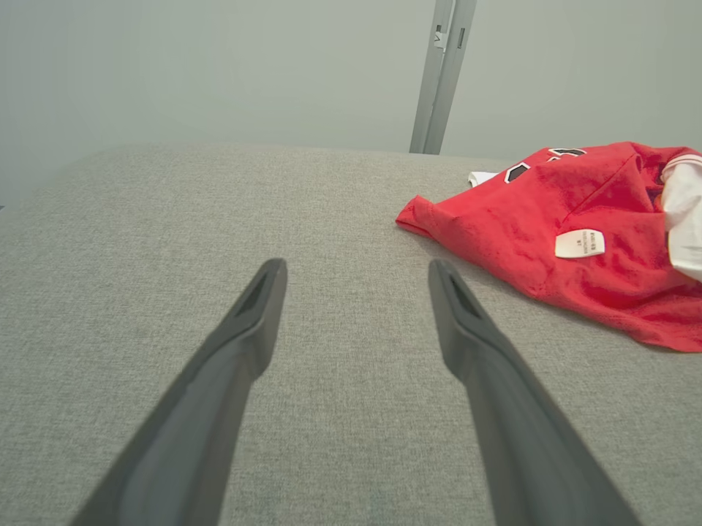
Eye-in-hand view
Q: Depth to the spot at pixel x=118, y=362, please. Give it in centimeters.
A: 19.9 centimeters
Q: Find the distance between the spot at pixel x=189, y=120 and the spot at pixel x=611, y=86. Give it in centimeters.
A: 89.5 centimeters
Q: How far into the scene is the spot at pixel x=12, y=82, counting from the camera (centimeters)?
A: 66.0 centimeters
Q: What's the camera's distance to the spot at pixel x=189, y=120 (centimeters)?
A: 73.3 centimeters
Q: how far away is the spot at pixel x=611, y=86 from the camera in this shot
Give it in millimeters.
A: 732 millimeters
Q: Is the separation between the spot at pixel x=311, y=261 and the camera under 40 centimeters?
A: Yes
